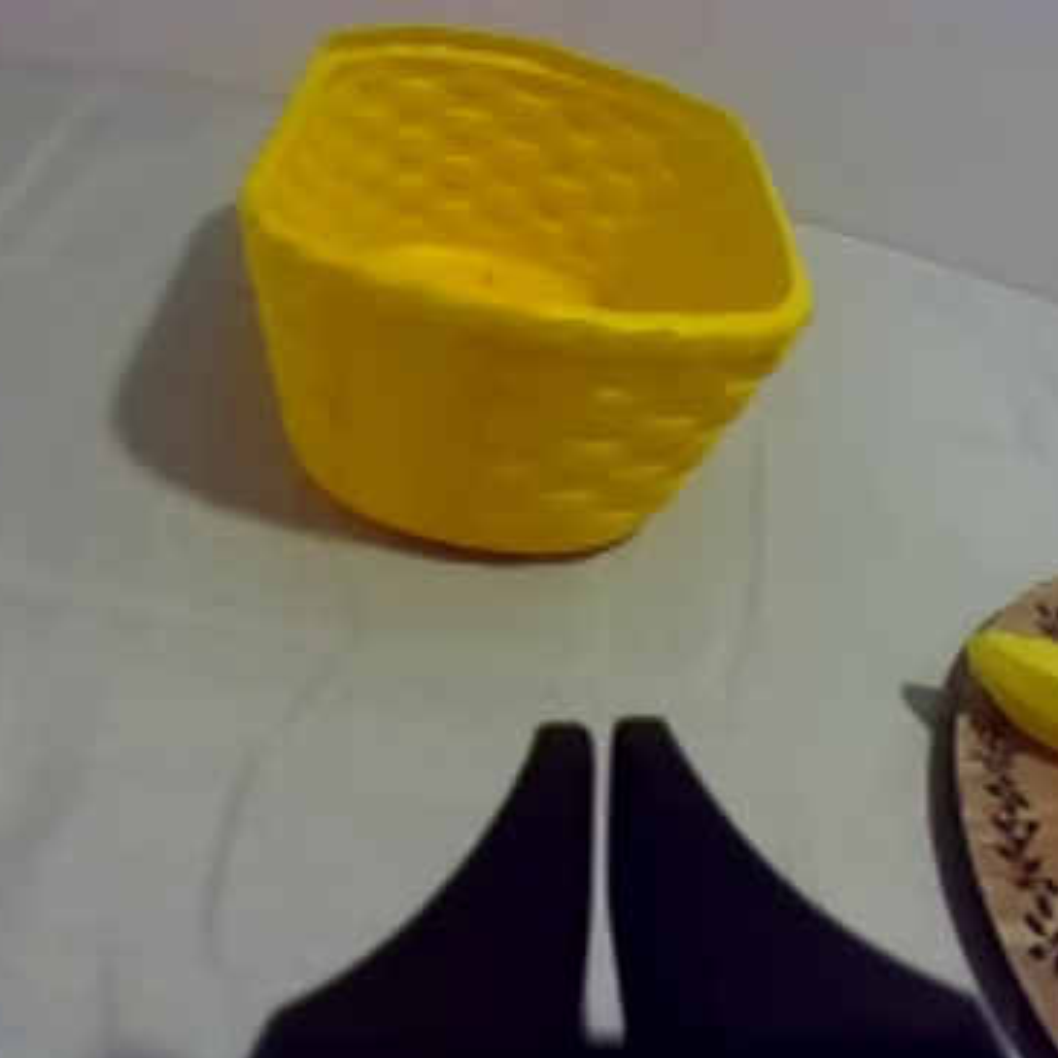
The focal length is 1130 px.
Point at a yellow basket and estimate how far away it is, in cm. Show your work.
Position in the image: (590, 377)
Edges: (243, 208), (756, 384)
Span in pixels = √((756 - 243)² + (384 - 208)²) = 542 px
True span ≈ 18.0 cm
Depth = focal length × true span / span in pixels = 1130 × 18.0 / 542 = 37.5 cm
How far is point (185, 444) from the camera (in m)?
0.420
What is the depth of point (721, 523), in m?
0.465
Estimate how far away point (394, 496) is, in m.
0.396
